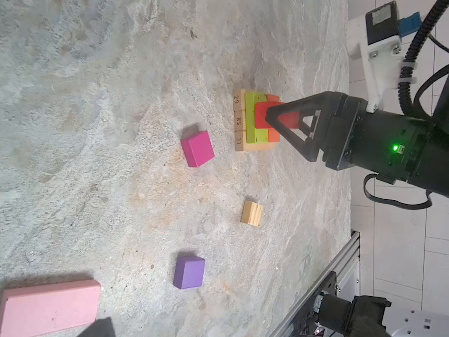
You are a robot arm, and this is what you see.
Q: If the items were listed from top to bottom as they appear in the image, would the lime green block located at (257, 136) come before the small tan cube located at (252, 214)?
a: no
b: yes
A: b
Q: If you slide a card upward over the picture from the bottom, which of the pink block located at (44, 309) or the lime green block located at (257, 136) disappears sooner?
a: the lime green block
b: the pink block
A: b
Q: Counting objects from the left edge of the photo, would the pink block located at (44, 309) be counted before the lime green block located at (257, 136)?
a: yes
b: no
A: a
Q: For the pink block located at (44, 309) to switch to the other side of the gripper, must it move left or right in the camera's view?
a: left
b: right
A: b
